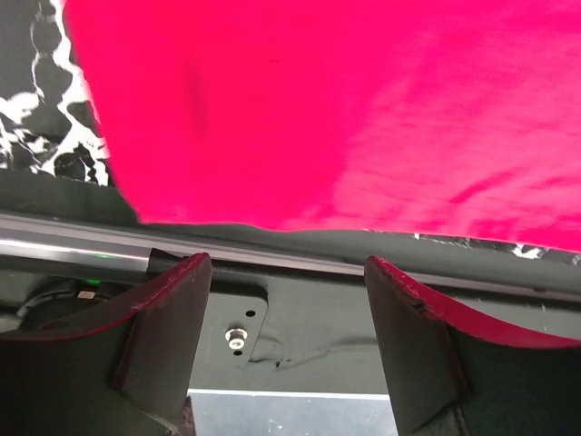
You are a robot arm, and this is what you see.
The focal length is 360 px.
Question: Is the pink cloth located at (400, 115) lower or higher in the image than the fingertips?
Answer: Higher

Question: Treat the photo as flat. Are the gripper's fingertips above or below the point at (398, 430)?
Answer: Above

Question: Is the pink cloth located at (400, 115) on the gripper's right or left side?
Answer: Right

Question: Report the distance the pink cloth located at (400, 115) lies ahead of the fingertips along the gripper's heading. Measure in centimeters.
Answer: Roughly 6.1 cm

